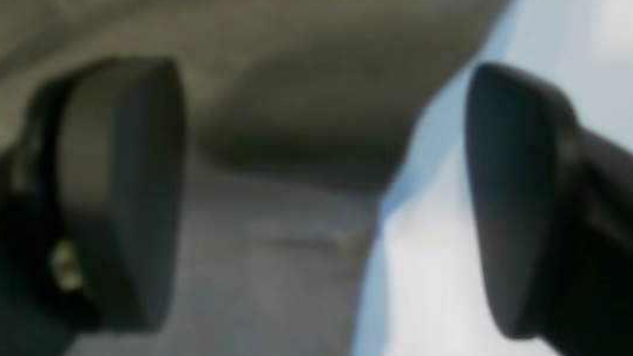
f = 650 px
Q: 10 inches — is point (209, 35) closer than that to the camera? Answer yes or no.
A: Yes.
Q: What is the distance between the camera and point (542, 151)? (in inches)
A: About 3.3 inches.
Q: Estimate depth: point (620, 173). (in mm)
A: About 80 millimeters.
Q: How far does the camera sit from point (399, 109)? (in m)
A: About 0.136 meters.
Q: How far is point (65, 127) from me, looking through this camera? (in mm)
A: About 81 millimeters.
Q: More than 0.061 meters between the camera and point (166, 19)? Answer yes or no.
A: Yes.
